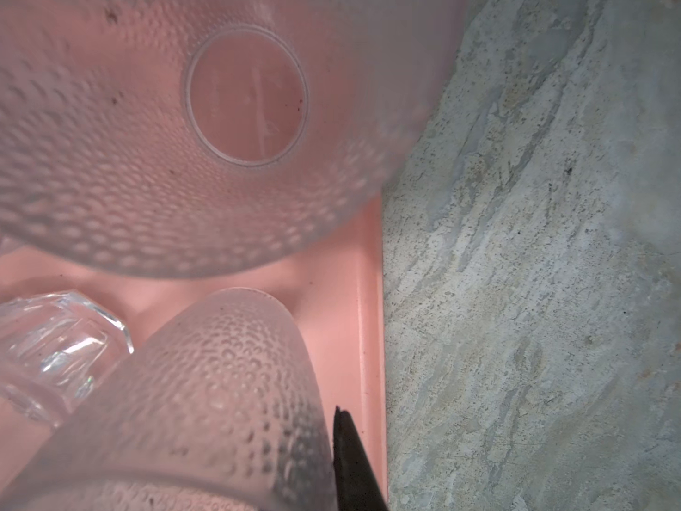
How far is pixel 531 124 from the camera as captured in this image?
0.153m

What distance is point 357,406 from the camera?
17.2 cm

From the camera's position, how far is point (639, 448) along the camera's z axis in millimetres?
222

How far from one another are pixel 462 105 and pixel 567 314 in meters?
0.125

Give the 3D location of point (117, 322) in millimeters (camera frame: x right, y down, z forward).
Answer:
(-103, 29, 138)

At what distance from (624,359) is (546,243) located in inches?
3.72

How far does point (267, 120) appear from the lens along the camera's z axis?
0.128 m

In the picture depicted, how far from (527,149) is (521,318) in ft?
0.276

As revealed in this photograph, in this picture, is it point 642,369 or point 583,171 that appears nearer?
point 583,171

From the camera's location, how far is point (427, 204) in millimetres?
154

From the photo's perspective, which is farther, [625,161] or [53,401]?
[625,161]

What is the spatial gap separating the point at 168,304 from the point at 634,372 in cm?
27.0

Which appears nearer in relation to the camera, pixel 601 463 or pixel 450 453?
pixel 450 453

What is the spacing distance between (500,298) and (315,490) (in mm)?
143

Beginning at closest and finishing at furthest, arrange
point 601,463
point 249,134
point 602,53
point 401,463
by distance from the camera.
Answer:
point 249,134 → point 602,53 → point 401,463 → point 601,463

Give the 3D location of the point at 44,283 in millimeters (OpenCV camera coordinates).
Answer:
(-130, 11, 128)

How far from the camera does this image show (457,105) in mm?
145

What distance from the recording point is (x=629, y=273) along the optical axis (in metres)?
0.185

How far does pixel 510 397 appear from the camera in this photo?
7.60 inches

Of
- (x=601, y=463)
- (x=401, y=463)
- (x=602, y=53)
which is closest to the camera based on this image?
(x=602, y=53)

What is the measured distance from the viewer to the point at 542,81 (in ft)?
0.487

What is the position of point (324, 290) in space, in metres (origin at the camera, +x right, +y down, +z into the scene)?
(-0.008, 0.016, 0.152)
